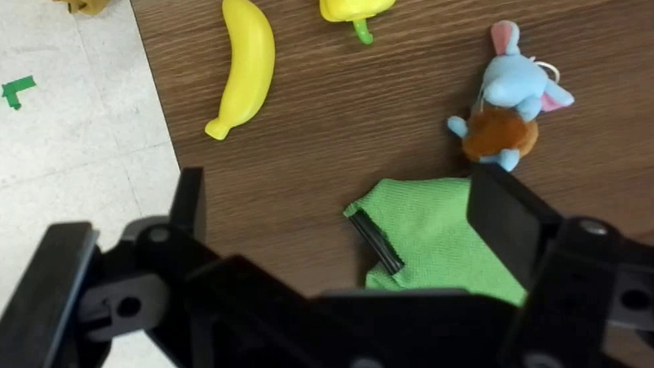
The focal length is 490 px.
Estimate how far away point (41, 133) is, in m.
1.067
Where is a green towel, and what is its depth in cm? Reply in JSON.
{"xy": [415, 209], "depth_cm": 34.2}
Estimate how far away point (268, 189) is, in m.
0.368
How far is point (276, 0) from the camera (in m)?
0.327
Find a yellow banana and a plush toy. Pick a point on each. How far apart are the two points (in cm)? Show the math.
Yellow banana: at (249, 30), depth ≈ 30.8 cm
Plush toy: at (518, 88), depth ≈ 30.9 cm
Difference in the image plane ≈ 17.5 cm
Depth difference = 30.9 − 30.8 = 0.1 cm
Distance = √(difference in the image plane² + depth difference²) = √(17.5² + 0.1²) = 17.5 cm
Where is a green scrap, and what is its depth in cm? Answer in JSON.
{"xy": [25, 83], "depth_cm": 103.7}
